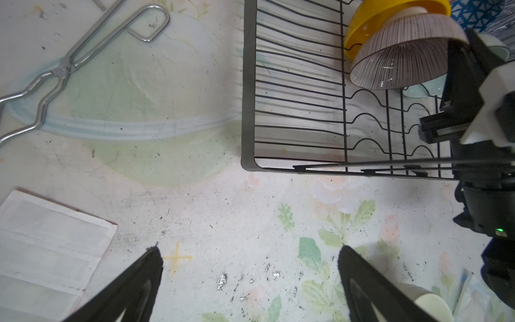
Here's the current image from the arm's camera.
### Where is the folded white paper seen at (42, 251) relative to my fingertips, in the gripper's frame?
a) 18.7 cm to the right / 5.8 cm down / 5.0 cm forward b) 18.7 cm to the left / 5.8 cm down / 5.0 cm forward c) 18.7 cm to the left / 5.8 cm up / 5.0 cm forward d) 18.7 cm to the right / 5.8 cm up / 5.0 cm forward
b)

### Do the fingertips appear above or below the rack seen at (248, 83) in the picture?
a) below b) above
a)

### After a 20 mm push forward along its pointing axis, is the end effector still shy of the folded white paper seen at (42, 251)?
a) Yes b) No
a)

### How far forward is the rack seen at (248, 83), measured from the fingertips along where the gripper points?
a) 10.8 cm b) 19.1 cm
b)

